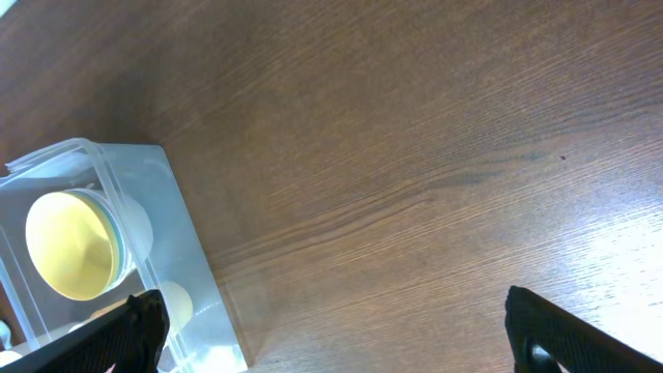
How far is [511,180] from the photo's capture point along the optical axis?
0.29 m

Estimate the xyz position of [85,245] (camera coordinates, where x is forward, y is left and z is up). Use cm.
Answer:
(35.4, 25.8, -6.4)

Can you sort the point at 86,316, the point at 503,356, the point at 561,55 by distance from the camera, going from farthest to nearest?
the point at 86,316 > the point at 503,356 > the point at 561,55

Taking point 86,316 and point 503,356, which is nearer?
point 503,356

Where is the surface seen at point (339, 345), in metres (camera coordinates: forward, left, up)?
(0.364, -0.012, -0.174)

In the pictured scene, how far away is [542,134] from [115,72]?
1.473ft

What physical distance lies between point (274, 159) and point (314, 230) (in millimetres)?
85

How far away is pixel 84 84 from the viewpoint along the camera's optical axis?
404 millimetres

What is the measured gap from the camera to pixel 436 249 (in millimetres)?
318

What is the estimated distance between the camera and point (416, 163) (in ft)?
1.02

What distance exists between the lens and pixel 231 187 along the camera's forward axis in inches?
14.52

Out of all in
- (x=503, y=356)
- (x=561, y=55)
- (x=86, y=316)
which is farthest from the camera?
(x=86, y=316)

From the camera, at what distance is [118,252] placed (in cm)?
34.2

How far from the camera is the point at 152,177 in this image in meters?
0.35

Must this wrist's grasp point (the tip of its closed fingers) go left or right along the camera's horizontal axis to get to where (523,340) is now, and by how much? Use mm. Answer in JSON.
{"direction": "right", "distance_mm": 51}

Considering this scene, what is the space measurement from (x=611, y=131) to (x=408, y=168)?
16.0 centimetres

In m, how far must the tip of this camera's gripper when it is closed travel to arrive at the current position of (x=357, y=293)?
0.27

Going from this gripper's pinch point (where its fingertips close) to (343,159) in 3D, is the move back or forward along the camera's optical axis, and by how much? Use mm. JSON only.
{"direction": "forward", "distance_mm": 234}

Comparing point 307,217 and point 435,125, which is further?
point 307,217

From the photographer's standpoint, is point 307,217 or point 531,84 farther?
point 307,217

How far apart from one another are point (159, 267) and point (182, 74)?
0.671ft

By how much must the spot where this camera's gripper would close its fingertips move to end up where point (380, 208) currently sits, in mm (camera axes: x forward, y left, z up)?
(232, -51, 12)

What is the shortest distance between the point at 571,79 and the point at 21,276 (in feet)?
1.87

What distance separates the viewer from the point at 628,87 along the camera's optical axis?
10.10 inches

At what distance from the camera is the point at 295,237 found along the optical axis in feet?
1.17

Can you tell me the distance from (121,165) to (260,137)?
0.436 ft

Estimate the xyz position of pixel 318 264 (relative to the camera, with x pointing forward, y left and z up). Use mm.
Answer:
(355, 11, -84)
